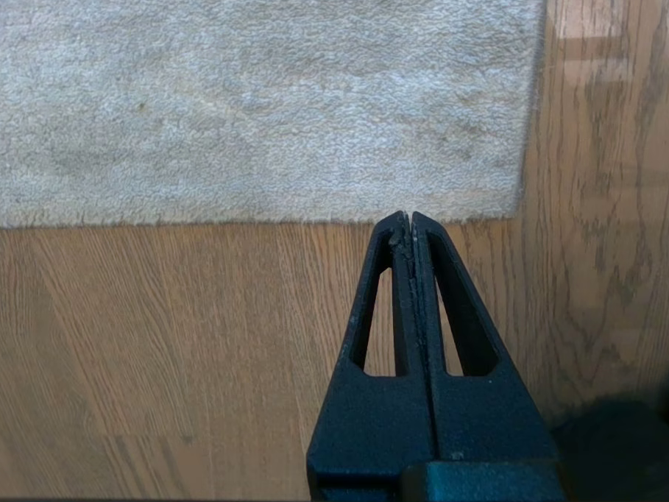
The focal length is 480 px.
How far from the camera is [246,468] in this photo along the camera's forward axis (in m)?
0.623

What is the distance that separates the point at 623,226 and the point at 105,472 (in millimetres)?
705

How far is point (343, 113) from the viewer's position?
41.9 centimetres

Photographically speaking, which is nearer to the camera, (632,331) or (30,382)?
(632,331)

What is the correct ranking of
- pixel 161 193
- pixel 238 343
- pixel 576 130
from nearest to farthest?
pixel 576 130
pixel 161 193
pixel 238 343

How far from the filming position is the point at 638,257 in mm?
456

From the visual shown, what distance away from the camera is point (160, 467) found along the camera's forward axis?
0.642 metres

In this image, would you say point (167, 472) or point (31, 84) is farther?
point (167, 472)

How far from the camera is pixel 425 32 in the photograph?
38.5 cm

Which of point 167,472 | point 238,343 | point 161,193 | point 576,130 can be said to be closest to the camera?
point 576,130

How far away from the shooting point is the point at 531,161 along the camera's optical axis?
16.96 inches

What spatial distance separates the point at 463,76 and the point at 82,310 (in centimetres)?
47.3

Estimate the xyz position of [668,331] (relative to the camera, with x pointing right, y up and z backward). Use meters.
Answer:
(0.361, -0.087, -0.485)

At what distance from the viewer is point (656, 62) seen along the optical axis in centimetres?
38.5

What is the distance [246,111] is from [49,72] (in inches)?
6.95

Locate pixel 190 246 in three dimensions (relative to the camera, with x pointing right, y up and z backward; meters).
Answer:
(-0.148, 0.004, -0.501)

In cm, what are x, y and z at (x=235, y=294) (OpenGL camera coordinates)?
(-10.6, -4.7, -51.9)

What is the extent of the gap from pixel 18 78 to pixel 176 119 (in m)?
0.144

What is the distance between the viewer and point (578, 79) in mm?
398

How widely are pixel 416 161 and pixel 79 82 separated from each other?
1.008ft

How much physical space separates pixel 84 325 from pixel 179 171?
237mm

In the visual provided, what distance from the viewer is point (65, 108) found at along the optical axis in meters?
0.448

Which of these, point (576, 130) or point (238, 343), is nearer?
point (576, 130)
